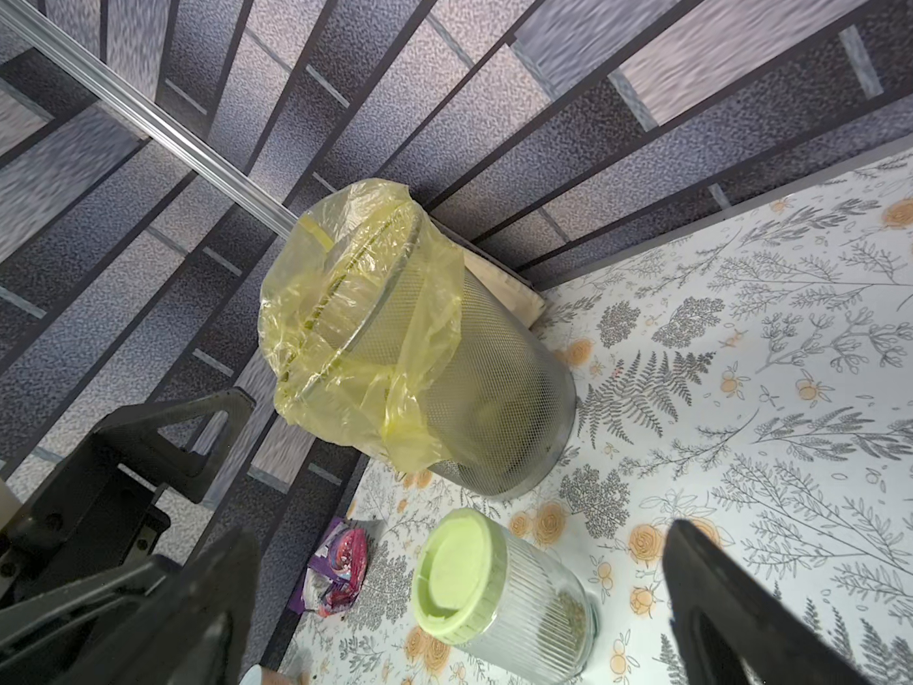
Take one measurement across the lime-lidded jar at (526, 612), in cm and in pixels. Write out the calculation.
Real size ≈ 14.4 cm
Edge pixels: (421, 555), (591, 647)
Size in pixels = sqrt((591 - 421)^2 + (647 - 555)^2) = 193 px
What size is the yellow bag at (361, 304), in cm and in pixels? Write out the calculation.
Real size ≈ 28.6 cm
Edge pixels: (348, 445), (373, 179)
Size in pixels = sqrt((373 - 348)^2 + (445 - 179)^2) = 267 px
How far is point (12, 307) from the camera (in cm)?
60.3
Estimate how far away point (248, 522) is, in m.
0.718
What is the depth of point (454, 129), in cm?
60.0
